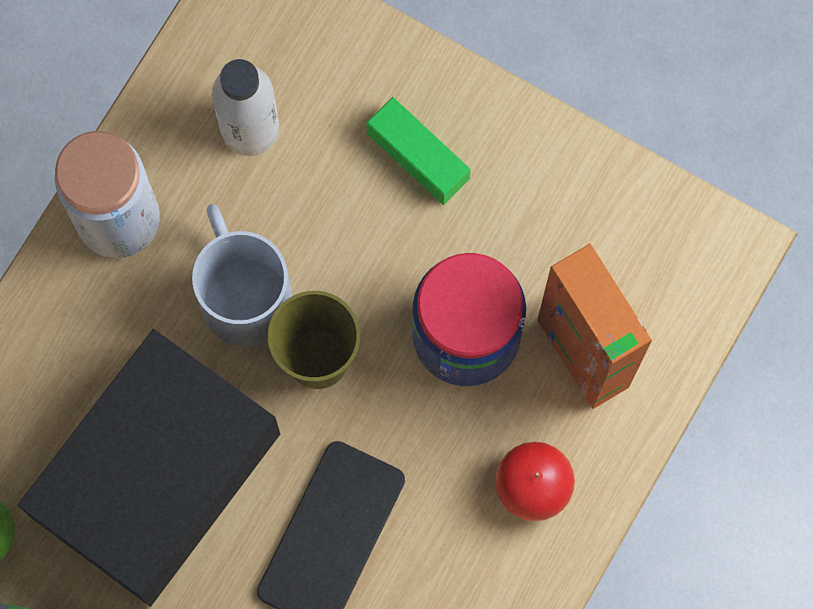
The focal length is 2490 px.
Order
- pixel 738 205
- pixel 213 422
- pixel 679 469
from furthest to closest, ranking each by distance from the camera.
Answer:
pixel 679 469
pixel 738 205
pixel 213 422

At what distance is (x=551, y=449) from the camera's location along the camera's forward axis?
1980mm

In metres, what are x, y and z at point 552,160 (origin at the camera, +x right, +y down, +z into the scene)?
(0.122, -0.121, 2.080)

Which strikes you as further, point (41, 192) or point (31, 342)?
point (41, 192)

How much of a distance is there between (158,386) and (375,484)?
0.647 ft

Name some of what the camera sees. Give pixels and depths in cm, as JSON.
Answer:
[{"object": "bottle", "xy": [246, 108], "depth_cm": 197.3}, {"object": "cup", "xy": [314, 337], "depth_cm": 204.3}]

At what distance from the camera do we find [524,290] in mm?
2056

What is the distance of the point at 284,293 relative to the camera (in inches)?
77.24

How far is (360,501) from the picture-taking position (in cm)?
201.0

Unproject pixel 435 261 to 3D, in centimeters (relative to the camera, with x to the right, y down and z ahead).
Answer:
(2.4, -3.5, 206.1)

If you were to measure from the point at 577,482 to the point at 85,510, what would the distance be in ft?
1.306

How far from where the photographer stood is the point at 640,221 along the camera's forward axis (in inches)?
81.46

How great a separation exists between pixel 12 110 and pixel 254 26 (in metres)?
0.998

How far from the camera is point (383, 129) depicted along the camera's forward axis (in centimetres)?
204.9

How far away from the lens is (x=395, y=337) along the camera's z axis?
6.717 feet

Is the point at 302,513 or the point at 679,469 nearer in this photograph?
the point at 302,513

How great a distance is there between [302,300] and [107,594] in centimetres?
28.6

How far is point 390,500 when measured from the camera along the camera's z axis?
6.595 ft
